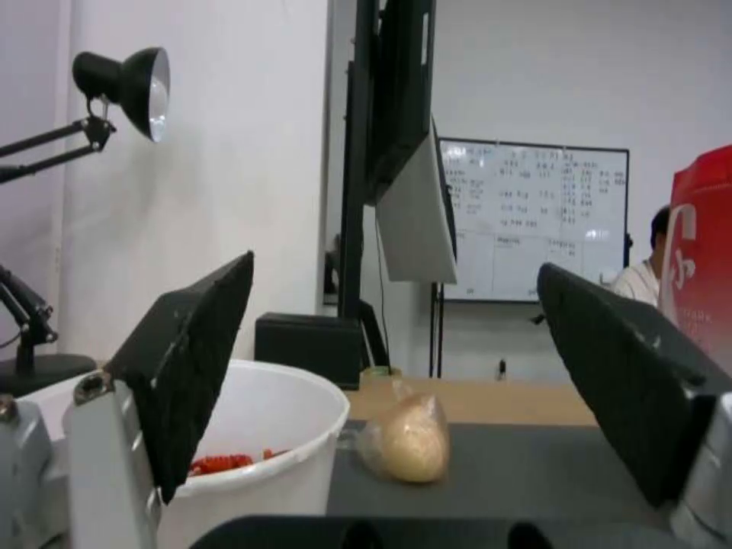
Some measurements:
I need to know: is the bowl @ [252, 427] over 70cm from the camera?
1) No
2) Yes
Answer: 1
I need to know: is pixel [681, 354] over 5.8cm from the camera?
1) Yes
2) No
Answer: 1
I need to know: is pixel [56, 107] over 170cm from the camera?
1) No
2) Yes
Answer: 1
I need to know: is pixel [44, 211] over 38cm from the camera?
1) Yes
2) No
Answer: 1
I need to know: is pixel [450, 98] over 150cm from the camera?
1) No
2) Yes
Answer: 2
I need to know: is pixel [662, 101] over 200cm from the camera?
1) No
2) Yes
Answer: 2
